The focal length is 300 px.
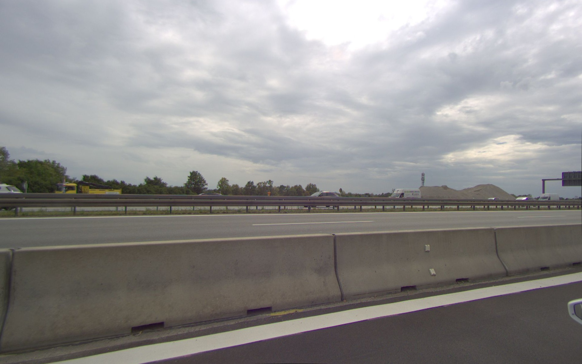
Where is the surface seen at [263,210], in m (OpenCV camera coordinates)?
(-1.72, 1.45, 17.16)

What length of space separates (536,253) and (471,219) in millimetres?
9977

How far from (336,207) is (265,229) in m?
10.0

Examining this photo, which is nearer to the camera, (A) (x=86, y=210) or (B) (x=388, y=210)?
(A) (x=86, y=210)

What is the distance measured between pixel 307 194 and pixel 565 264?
1327cm

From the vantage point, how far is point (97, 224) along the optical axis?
1010 cm

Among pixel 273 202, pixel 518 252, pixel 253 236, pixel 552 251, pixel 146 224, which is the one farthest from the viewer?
pixel 273 202

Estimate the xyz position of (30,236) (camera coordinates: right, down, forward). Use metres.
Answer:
(-6.87, 1.32, 7.80)

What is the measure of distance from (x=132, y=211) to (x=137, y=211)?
0.70 feet

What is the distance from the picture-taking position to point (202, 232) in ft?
29.9

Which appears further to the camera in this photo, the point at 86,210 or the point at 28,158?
the point at 28,158

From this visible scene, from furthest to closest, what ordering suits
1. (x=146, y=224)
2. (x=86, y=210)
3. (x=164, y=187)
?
(x=164, y=187), (x=86, y=210), (x=146, y=224)

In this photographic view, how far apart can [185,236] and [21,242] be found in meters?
3.63

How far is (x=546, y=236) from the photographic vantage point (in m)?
6.31

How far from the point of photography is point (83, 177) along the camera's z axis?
50812mm

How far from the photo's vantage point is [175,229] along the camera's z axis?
9.57 metres

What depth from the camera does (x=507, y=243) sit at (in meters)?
5.75

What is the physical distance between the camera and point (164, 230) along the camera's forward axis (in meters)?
9.32

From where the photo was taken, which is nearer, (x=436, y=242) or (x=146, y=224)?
(x=436, y=242)

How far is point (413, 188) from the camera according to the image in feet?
169

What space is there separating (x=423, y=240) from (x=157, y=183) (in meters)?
72.6

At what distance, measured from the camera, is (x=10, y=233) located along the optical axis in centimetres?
809

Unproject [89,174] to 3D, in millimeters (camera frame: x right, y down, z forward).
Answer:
(-35294, -1585, 51648)
